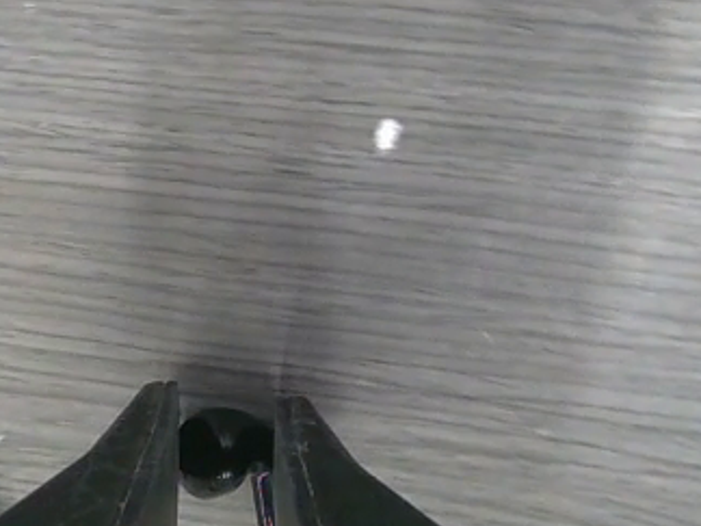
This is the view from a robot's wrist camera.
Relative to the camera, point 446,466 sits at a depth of 15 cm.
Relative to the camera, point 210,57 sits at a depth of 14 cm.
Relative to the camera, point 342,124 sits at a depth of 14 cm.
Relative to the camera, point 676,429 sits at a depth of 15 cm.
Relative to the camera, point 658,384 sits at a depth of 15 cm.
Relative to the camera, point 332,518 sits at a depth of 9 cm.
